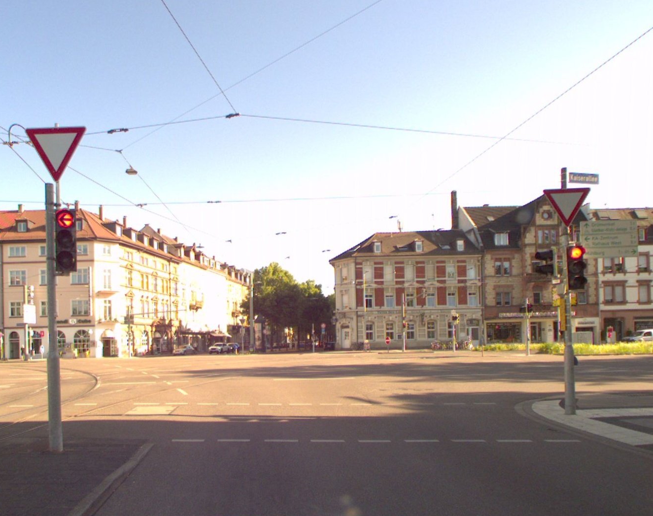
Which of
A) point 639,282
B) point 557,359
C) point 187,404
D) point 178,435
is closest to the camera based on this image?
point 178,435

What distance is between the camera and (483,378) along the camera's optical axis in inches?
674

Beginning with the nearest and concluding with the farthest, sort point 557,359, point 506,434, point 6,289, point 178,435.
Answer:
point 178,435
point 506,434
point 557,359
point 6,289

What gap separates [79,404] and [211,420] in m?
3.75

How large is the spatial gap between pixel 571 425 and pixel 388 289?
169ft

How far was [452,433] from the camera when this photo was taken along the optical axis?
299 inches

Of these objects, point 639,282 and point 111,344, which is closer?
point 111,344

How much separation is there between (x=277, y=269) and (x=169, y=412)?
61754mm

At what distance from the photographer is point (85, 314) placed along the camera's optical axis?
53.5m

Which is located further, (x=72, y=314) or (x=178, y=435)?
(x=72, y=314)

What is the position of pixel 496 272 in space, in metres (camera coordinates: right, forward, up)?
(19.57, 62.28, -2.14)

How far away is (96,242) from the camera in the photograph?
54845 millimetres

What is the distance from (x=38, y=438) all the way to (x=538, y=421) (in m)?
8.45

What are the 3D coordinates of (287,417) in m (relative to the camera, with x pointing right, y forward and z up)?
(-0.74, 8.63, -2.92)

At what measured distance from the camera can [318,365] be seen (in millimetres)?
23338

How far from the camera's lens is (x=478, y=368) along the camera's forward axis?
21298 mm

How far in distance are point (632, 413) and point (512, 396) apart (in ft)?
10.6

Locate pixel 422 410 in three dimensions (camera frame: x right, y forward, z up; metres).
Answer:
(1.91, 9.98, -3.10)

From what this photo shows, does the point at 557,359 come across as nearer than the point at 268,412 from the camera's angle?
No

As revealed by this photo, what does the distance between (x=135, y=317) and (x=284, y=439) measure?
58.3 meters

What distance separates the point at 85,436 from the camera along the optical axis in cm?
642

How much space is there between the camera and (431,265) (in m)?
61.5

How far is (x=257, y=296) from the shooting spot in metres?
67.4
